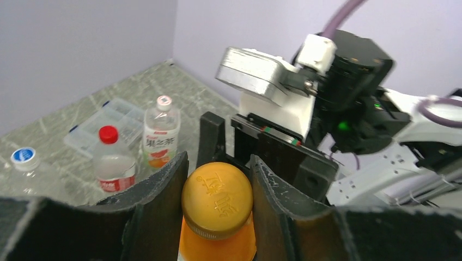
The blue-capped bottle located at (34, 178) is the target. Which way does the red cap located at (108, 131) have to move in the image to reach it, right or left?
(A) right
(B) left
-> (B) left
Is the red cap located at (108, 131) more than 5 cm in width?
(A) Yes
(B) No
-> (B) No
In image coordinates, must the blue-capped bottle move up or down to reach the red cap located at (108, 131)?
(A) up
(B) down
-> (A) up
